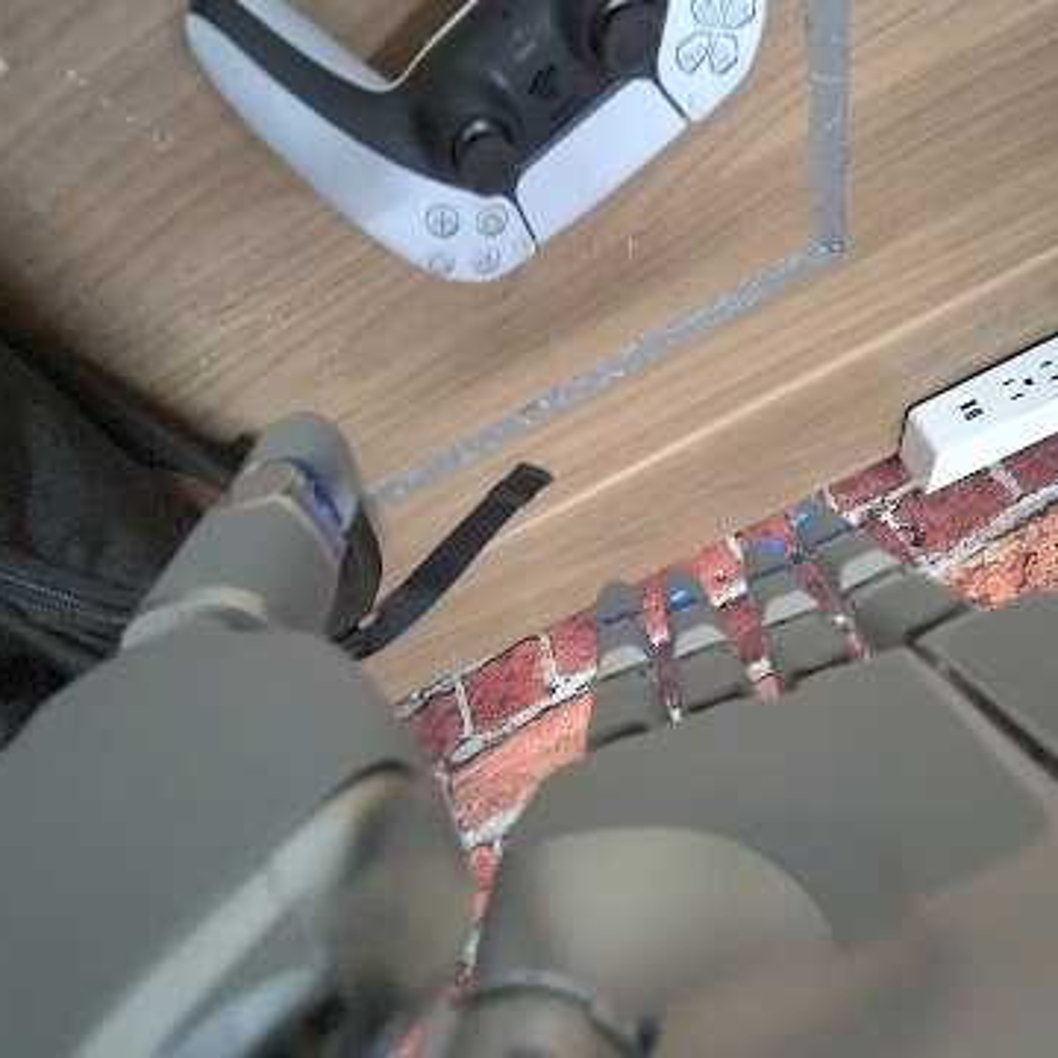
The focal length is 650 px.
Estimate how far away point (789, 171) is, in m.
0.303
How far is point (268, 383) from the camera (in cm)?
29.8
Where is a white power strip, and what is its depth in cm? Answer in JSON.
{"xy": [1006, 409], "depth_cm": 50.8}
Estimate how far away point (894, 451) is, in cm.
58.5
